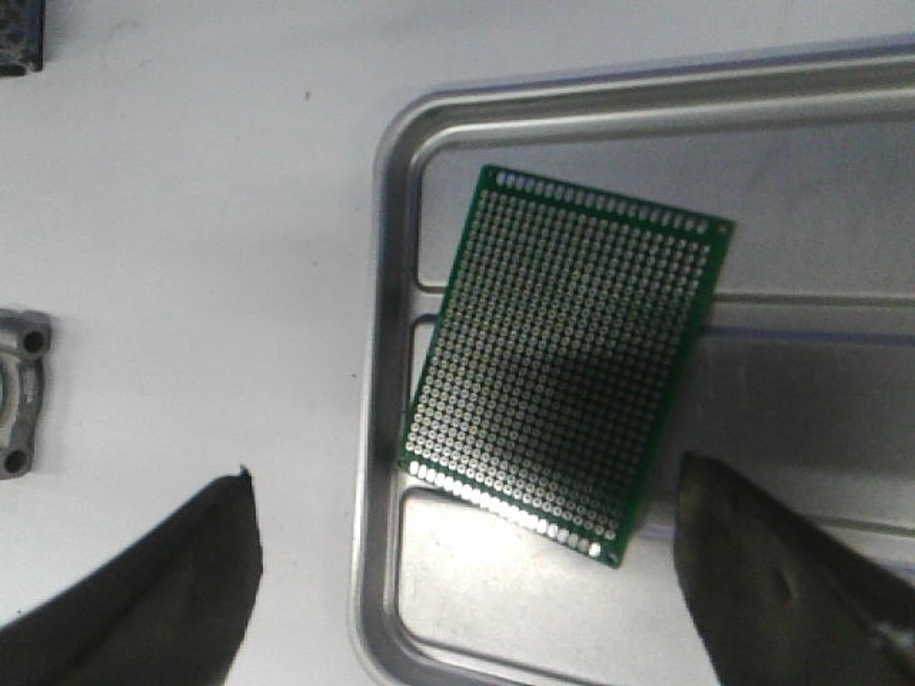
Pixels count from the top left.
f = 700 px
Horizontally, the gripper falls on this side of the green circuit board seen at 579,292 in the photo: left
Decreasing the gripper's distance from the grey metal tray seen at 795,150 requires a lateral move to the right.
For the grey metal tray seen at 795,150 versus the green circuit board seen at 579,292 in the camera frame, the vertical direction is up.
